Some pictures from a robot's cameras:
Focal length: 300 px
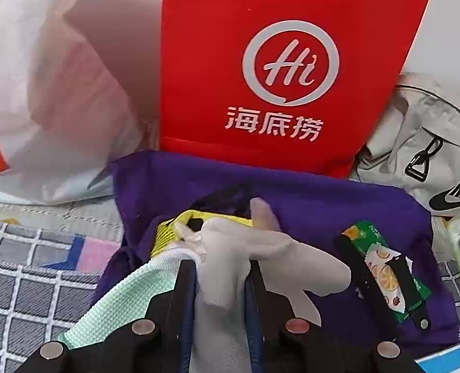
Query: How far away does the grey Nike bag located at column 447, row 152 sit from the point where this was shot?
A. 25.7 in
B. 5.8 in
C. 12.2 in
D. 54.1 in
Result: C
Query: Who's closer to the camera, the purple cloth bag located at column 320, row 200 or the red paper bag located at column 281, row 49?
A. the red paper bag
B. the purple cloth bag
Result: A
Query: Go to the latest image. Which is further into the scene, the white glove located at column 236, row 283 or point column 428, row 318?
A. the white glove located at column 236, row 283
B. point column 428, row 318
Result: B
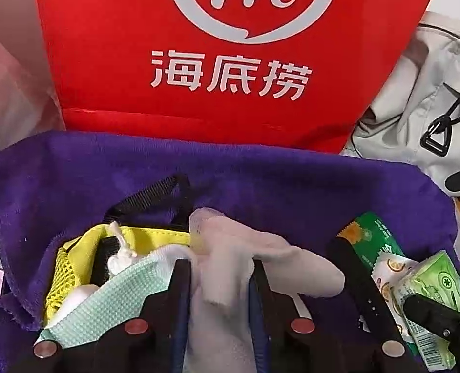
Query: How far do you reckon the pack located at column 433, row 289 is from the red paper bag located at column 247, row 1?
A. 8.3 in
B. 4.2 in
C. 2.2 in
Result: A
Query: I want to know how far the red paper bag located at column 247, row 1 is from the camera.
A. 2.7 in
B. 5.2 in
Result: B
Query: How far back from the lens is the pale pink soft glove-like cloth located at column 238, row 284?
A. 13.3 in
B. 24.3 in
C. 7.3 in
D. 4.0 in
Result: D
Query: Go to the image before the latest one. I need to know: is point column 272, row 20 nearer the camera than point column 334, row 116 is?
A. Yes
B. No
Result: A
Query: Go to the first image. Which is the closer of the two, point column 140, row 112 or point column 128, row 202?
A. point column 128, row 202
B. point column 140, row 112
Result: A
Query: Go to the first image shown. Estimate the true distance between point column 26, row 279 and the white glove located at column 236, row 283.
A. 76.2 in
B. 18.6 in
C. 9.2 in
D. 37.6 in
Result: C
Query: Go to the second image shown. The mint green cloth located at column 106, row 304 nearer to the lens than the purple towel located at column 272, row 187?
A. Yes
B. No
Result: A
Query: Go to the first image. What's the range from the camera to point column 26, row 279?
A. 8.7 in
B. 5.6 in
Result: A
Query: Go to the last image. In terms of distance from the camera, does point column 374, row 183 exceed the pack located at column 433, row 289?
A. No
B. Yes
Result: B
